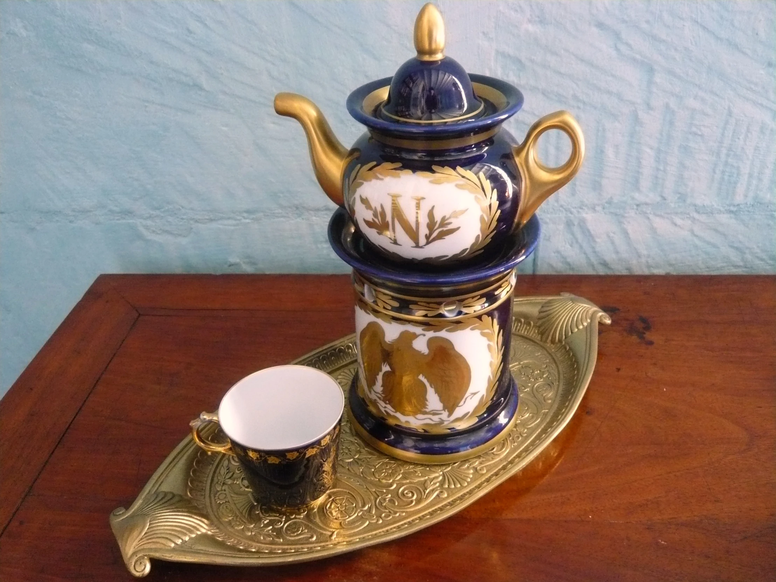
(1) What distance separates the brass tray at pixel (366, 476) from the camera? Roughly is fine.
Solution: Depth: 585 mm.
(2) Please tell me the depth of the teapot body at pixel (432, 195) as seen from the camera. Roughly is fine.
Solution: About 504 mm.
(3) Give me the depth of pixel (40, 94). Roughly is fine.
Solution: It's 757 mm away.
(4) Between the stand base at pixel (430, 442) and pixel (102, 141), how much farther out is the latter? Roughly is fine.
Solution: Looks like 186 mm.
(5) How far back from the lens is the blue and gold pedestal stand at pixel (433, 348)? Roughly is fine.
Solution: About 563 mm.
